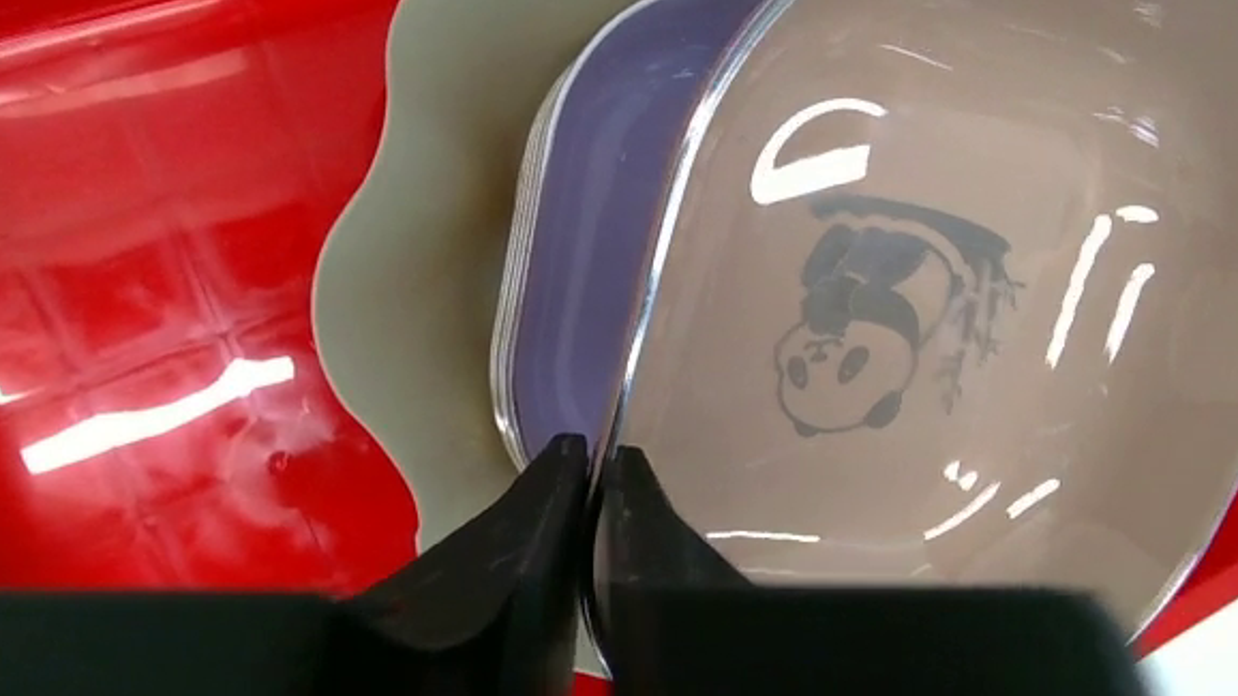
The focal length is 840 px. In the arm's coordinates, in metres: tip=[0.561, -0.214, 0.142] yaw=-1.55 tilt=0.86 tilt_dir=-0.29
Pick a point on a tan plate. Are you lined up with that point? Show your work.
Tan plate: at (973, 333)
Where the gripper would land if it went straight down: (528, 417)
Offset right in the image ≈ 0.083 m
Offset up in the image ≈ 0.022 m
Image right, in the arm's axes = (cos(yaw), sin(yaw)) = (cos(-1.55), sin(-1.55)) = (0.021, -1.000)
Image up, in the arm's axes = (-sin(yaw), cos(yaw)) = (1.000, 0.021)
Move = offset right · image right + offset up · image up = 0.083 · (0.021, -1.000) + 0.022 · (1.000, 0.021) = (0.024, -0.083) m
Goal = tip + move = (0.561, -0.214) + (0.024, -0.083) = (0.585, -0.297) m
Distance to move = √(0.024² + (-0.083)²) = 0.086 m
Lined up (within 0.02 m)? 0.086 ≥ 0.02, so no
